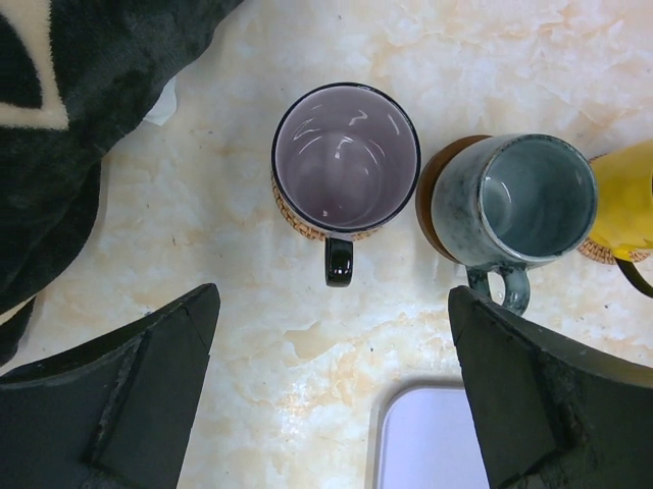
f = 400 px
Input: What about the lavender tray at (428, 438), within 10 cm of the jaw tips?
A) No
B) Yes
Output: A) No
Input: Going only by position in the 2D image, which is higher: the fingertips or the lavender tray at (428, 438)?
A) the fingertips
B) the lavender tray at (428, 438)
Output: A) the fingertips
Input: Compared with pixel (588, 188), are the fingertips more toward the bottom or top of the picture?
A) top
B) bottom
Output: B) bottom
